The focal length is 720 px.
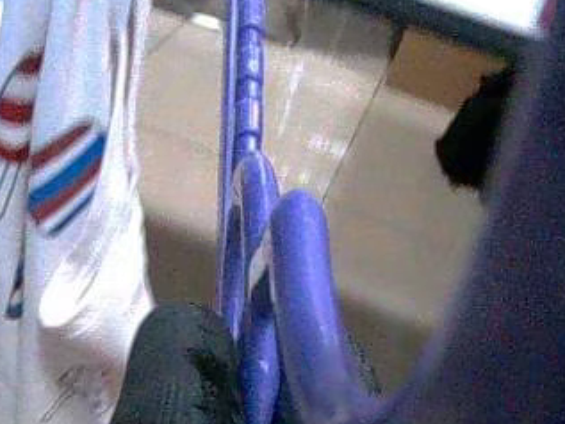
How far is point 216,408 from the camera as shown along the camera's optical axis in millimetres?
65

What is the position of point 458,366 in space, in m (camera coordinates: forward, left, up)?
(0.057, -0.014, -0.012)

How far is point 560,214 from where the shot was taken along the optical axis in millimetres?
53

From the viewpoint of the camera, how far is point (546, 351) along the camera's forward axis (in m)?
0.053

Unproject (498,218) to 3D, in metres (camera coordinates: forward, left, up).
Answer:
(0.056, -0.016, -0.001)

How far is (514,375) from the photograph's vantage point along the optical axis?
54mm

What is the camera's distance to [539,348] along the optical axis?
53mm

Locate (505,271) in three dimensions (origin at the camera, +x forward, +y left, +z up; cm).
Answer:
(5.5, -1.6, -0.5)

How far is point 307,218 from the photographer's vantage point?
85 mm

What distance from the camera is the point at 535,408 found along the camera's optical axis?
53 millimetres

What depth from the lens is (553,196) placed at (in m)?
0.053

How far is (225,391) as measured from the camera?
0.224ft
